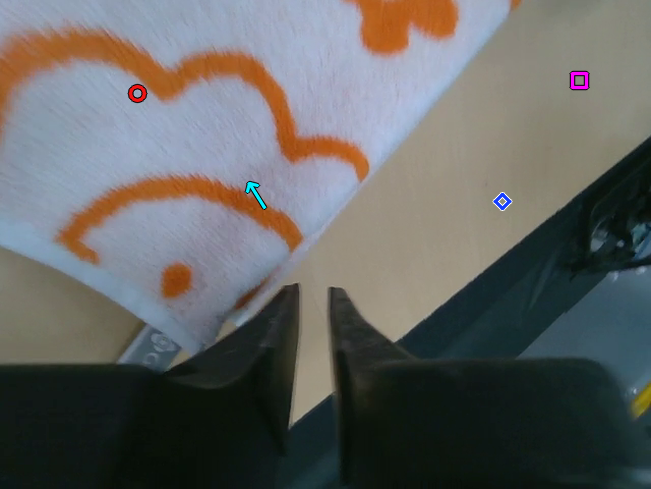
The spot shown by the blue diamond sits 24.0 cm from the camera.
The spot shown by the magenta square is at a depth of 23.5 cm.
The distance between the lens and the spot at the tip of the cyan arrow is 13.6 cm.
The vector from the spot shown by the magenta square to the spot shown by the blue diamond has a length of 8.4 cm.
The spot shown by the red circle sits 11.4 cm from the camera.
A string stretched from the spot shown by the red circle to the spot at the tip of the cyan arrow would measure 4.2 cm.
